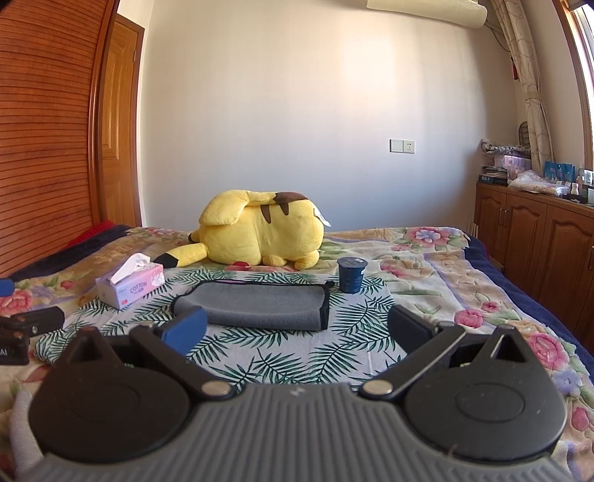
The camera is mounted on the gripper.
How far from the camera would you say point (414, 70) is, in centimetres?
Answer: around 146 cm
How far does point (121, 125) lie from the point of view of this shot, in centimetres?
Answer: around 156 cm
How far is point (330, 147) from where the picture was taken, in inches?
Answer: around 66 in
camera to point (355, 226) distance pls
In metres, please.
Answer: around 1.82 m
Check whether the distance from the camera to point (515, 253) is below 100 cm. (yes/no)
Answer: no
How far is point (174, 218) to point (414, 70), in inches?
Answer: around 80 in
